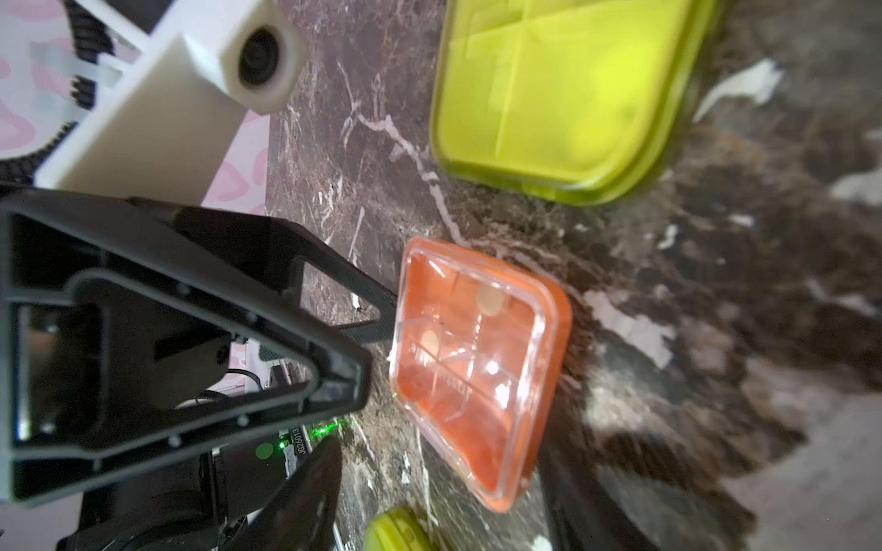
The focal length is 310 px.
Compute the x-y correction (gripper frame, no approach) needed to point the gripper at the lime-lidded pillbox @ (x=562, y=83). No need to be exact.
right by 1 inch and up by 4 inches
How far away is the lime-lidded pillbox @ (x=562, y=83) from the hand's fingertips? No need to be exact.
around 4 inches
